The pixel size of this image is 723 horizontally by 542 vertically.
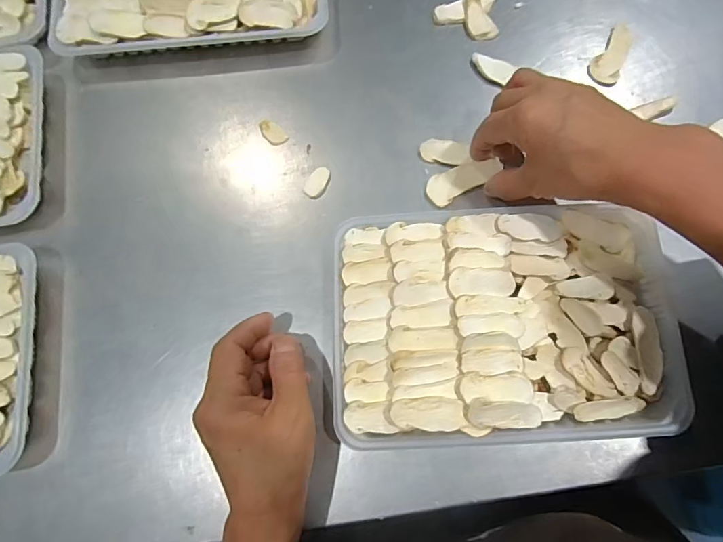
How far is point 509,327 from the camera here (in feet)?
0.976

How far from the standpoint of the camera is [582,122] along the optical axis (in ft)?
0.839

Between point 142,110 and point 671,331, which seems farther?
point 142,110

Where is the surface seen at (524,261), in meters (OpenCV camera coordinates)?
(0.118, -0.007, 0.311)

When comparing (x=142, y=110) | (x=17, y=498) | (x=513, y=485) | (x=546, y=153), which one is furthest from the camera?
(x=142, y=110)

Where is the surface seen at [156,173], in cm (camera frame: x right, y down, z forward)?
(-17.3, -8.4, 40.0)

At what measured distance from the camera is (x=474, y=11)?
386mm

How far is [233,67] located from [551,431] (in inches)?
15.69

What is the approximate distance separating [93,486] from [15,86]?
0.322 meters

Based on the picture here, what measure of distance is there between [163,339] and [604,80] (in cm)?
41.2

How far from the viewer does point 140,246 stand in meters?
0.372

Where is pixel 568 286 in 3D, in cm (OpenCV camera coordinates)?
(14.7, 1.1, 30.2)

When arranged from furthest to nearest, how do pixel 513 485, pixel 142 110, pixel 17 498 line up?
pixel 142 110 > pixel 17 498 > pixel 513 485

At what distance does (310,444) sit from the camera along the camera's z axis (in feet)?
0.915

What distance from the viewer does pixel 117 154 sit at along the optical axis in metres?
0.405

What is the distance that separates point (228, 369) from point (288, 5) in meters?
0.304

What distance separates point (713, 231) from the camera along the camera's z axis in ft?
0.726

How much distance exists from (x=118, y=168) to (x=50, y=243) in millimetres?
80

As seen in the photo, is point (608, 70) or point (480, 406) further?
point (608, 70)

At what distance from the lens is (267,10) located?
0.382 meters

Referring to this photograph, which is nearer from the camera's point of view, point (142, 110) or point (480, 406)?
point (480, 406)

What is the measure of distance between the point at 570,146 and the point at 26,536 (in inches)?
17.37

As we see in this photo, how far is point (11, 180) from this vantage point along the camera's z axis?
0.368 meters
